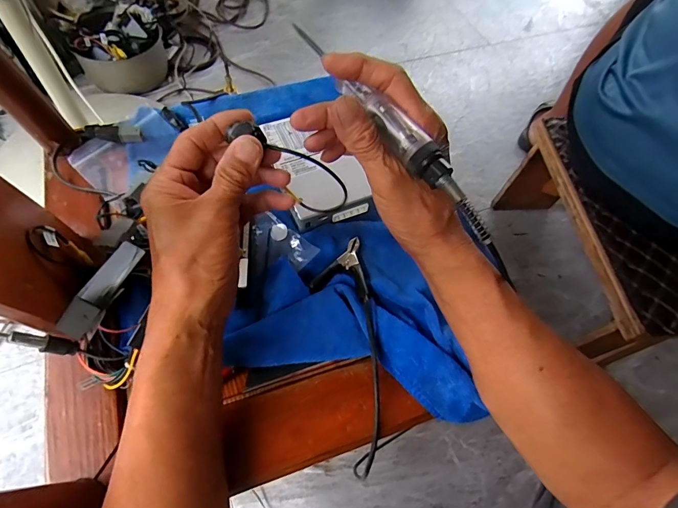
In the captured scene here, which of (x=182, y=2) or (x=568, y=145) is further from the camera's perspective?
(x=182, y=2)

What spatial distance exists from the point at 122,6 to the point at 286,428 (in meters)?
1.18

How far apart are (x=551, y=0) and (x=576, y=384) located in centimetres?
165.6

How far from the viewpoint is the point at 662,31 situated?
51.4 centimetres

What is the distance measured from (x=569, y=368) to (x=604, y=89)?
18.90 inches

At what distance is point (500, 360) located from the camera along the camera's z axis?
28.8 cm

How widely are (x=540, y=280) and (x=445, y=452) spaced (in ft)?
1.46

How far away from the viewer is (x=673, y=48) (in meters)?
0.49

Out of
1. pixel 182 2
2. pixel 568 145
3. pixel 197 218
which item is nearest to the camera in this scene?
pixel 197 218

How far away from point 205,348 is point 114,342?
0.435ft

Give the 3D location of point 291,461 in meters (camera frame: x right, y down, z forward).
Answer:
(-0.037, 0.161, 0.297)

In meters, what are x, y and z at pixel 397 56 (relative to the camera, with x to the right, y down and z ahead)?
(0.183, -0.618, 1.192)

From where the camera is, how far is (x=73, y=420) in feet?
0.99

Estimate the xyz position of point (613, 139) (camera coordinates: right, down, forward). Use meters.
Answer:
(0.408, -0.171, 0.567)

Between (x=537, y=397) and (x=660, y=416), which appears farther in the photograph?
(x=660, y=416)

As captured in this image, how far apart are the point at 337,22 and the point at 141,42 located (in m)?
0.61

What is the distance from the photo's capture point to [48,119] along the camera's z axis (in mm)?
391

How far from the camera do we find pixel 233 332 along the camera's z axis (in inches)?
12.83

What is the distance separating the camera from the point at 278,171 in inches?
11.65

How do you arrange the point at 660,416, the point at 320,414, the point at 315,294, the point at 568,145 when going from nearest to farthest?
the point at 320,414, the point at 315,294, the point at 568,145, the point at 660,416

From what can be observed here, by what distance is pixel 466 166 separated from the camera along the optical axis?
3.211 feet

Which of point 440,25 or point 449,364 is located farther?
point 440,25

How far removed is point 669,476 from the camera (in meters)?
0.26
